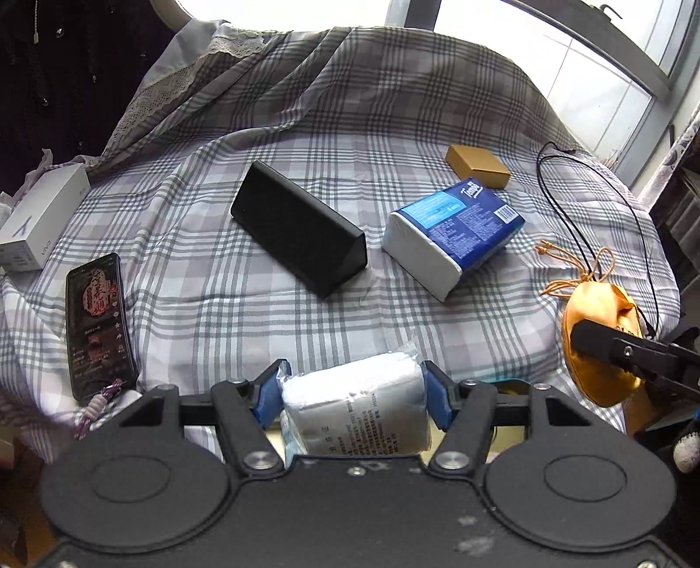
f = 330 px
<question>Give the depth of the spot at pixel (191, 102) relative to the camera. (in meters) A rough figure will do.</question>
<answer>0.43</answer>
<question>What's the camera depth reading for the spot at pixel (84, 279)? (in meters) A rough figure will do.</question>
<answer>0.28</answer>
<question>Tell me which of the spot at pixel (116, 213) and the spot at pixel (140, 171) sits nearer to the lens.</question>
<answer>spot at pixel (116, 213)</answer>
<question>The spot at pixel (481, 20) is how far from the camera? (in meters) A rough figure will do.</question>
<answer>0.67</answer>
